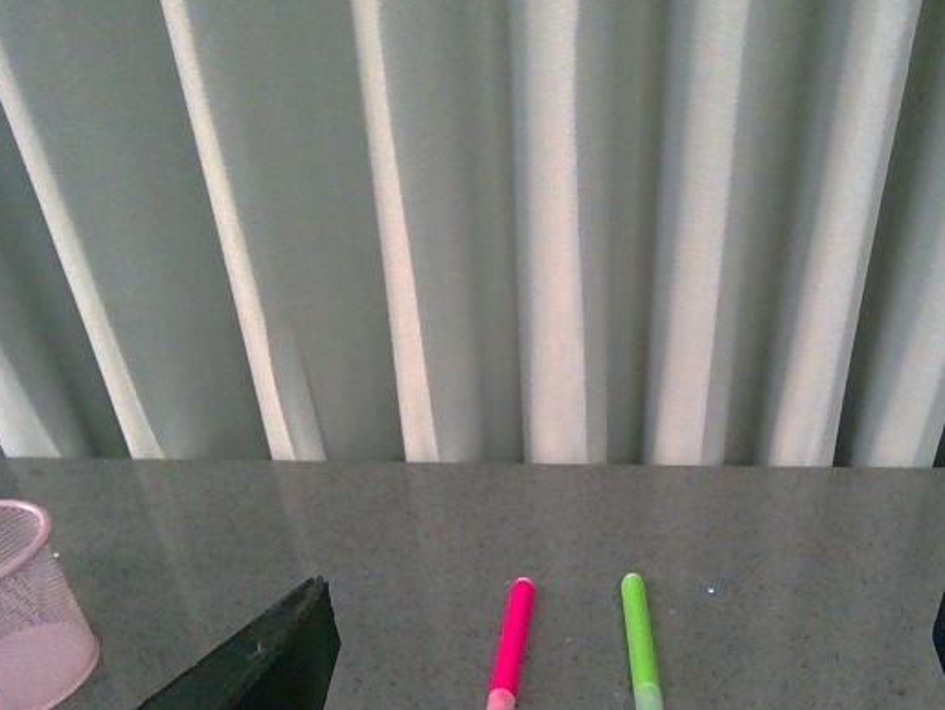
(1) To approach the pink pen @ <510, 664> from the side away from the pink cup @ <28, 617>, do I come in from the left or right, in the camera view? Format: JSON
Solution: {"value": "right"}
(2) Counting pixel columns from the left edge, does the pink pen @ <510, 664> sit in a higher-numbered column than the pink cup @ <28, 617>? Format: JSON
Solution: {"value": "yes"}
